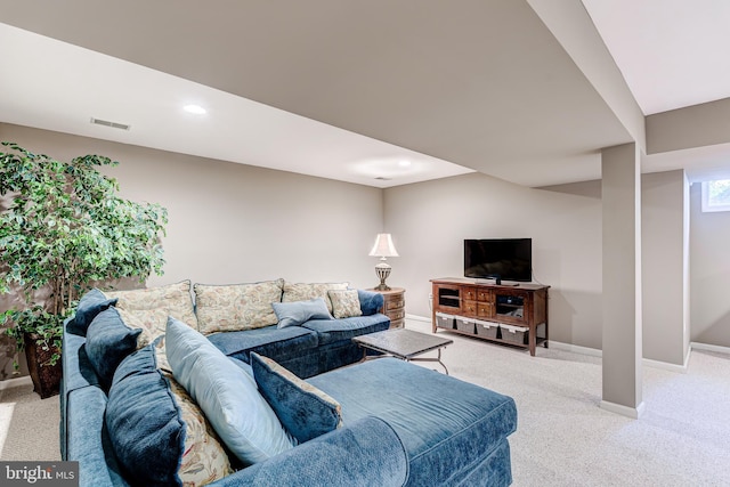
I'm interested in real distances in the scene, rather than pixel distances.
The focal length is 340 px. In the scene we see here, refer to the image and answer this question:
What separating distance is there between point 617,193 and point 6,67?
4.23 metres

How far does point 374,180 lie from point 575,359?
12.0 ft

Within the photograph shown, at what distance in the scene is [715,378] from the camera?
10.8 ft

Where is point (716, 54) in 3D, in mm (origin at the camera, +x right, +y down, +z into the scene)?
(2079, -1119, 2029)

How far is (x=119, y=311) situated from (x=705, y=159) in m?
4.75

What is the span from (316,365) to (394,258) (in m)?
3.12

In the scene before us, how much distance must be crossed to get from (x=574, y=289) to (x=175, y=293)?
4.47 metres

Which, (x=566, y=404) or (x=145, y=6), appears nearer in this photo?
(x=145, y=6)

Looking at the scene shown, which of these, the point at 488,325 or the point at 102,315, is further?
the point at 488,325

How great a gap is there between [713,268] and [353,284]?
4.66m

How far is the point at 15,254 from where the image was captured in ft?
9.02

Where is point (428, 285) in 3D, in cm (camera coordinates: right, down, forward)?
(104, 70, 566)

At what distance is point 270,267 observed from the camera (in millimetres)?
4695

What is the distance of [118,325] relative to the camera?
5.62 feet

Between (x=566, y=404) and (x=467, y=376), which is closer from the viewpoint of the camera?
(x=566, y=404)

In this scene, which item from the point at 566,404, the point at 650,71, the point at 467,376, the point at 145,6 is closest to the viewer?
the point at 145,6

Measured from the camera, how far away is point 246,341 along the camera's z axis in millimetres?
3131

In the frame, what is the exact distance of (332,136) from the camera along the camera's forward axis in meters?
3.41

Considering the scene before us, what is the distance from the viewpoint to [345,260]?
5.63 m

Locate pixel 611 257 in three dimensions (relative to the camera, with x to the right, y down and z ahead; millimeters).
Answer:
(1917, 106, 2666)

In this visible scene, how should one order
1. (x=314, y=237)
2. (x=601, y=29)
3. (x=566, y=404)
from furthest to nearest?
(x=314, y=237) > (x=566, y=404) > (x=601, y=29)

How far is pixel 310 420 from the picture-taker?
119cm

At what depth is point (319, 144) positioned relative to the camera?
3.66m
